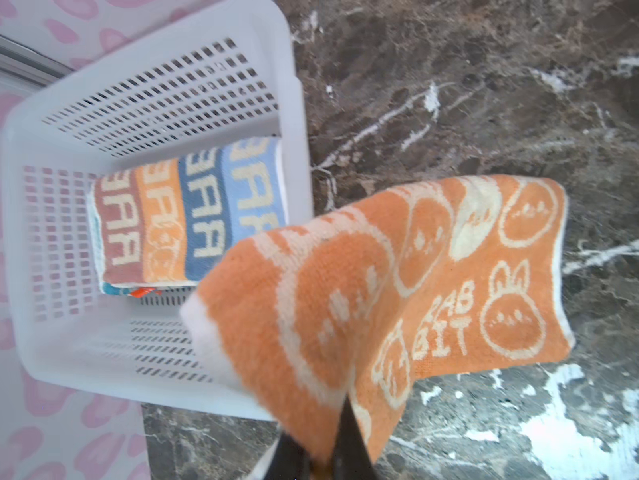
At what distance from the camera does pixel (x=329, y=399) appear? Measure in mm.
About 67 mm.
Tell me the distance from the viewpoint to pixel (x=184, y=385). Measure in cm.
About 21.0 cm.
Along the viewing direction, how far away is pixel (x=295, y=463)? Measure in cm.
About 6.0 cm.
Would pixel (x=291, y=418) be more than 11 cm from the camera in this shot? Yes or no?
No.
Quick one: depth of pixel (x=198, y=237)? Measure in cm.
About 27.5 cm.
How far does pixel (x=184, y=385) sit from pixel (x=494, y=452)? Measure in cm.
About 26.0 cm.
